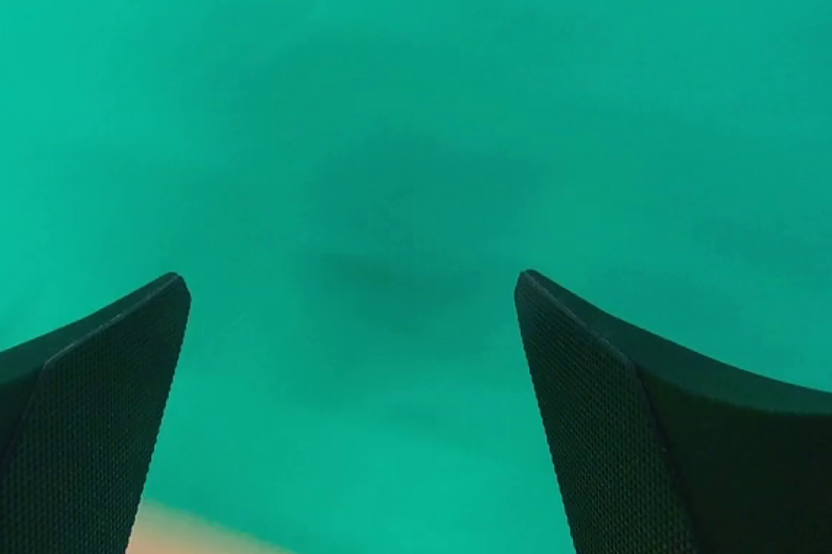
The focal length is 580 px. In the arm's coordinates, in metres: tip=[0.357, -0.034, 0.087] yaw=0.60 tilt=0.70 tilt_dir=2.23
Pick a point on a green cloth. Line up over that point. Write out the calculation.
Green cloth: pixel (342, 90)
Spot straight below the gripper: (364, 229)
Gap right in the image ≈ -0.007 m
Gap up in the image ≈ 0.051 m
Image right, in the arm's axes = (cos(yaw), sin(yaw)) = (cos(0.60), sin(0.60)) = (0.825, 0.565)
Image up, in the arm's axes = (-sin(yaw), cos(yaw)) = (-0.565, 0.825)
Move = gap right × image right + gap up × image up = -0.007 × (0.825, 0.565) + 0.051 × (-0.565, 0.825) = (-0.035, 0.038) m
Target = tip + move = (0.357, -0.034) + (-0.035, 0.038) = (0.322, 0.004) m
Length of the move = √((-0.035)² + 0.038²) = 0.052 m
Lined up before the move (within 0.02 m)? 0.052 ≥ 0.02, so no
